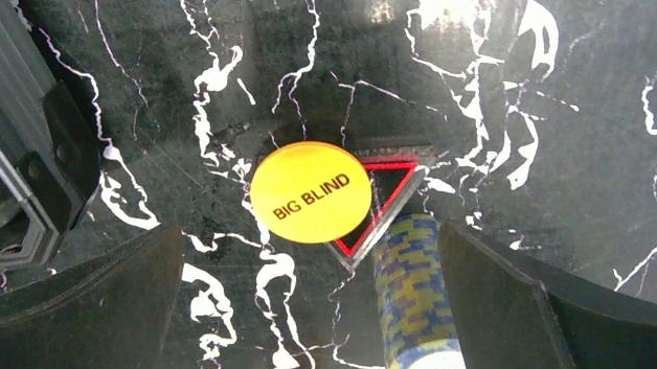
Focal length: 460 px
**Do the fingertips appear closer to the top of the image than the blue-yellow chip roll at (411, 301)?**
Yes.

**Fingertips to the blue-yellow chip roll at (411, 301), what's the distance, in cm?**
That's about 5.5 centimetres.

